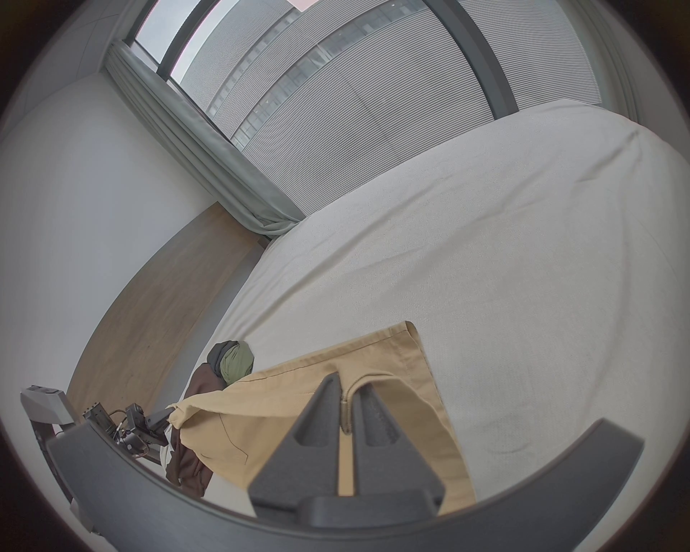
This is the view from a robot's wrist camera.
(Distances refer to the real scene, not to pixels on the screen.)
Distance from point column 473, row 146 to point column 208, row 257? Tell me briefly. I'd say 1315 mm.
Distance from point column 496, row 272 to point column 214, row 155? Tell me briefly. I'd say 1325 mm.
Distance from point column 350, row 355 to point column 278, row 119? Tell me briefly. I'd say 1204 mm.
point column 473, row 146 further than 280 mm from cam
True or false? True.
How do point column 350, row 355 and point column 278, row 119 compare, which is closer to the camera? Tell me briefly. Point column 350, row 355 is closer.
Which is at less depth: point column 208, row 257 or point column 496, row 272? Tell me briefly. point column 496, row 272
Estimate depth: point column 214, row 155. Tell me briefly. Point column 214, row 155 sits about 817 mm away.
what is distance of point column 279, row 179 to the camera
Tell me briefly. 1070 mm or so.
